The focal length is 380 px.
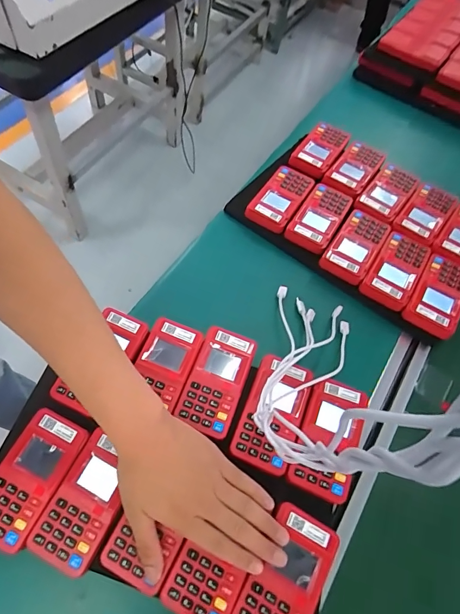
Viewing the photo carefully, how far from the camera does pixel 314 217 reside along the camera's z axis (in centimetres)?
55.6

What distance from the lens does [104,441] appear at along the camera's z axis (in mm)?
367

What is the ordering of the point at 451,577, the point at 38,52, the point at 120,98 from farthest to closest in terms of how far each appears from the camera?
the point at 120,98 > the point at 38,52 > the point at 451,577

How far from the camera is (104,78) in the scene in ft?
5.331

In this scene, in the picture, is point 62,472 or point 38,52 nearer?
point 62,472

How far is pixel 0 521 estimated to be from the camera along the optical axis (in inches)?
12.85

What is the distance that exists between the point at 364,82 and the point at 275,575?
0.827 m

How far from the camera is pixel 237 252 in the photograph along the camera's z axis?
62.5cm

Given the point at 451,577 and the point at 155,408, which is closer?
the point at 155,408

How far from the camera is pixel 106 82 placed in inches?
64.22

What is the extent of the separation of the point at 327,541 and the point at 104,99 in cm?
187.3

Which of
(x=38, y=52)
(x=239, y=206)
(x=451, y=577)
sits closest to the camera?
(x=451, y=577)

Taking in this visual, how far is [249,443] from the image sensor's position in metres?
0.392

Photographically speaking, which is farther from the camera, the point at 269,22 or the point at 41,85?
the point at 269,22

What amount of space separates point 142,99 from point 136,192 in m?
0.410

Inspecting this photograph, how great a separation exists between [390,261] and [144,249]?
1601 mm

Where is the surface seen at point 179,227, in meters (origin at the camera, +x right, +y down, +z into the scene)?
(-0.259, -0.398, 1.887)

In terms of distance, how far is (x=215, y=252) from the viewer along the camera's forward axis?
0.652m

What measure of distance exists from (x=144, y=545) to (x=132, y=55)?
6.802 feet

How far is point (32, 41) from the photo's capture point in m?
0.723

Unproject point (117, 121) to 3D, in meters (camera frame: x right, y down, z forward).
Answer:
(-0.525, -0.854, 1.726)

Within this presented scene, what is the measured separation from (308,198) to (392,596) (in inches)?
19.45

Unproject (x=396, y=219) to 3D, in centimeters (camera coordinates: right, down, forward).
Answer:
(23.3, -12.3, 56.1)
